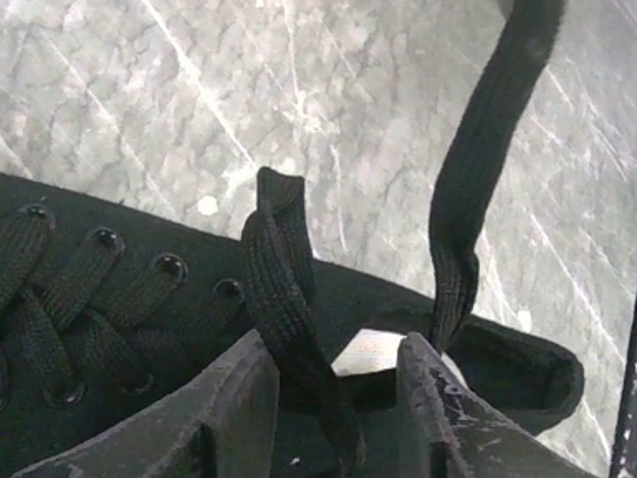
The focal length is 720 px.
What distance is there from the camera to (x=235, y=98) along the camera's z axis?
0.901 ft

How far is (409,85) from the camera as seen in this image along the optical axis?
1.095ft

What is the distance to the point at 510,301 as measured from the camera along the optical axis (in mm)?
323

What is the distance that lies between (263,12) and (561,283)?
19.1cm

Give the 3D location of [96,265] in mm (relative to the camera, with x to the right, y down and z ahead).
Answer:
(-51, 6, 170)

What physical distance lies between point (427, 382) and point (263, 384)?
0.118ft

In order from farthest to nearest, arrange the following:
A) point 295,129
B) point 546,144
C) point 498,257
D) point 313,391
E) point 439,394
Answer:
point 546,144
point 498,257
point 295,129
point 313,391
point 439,394

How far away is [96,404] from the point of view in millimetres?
169

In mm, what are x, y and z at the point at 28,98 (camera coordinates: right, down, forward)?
(-90, -44, 230)

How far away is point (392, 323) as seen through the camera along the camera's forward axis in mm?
203

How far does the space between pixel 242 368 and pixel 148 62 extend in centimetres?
16.7

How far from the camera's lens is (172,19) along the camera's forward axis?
271 mm

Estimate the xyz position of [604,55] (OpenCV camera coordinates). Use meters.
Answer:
(0.185, -0.118, 0.451)

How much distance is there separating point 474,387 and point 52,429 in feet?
0.374

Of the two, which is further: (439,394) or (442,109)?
(442,109)

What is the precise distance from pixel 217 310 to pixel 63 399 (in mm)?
40

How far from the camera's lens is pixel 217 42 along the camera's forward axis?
0.915ft

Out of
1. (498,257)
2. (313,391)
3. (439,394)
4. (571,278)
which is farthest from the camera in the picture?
(571,278)

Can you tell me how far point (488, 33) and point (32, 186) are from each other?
0.280 meters

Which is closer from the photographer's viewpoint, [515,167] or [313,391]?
[313,391]

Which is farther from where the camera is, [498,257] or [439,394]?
[498,257]

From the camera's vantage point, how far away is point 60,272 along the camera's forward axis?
167 millimetres

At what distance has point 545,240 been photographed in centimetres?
35.2
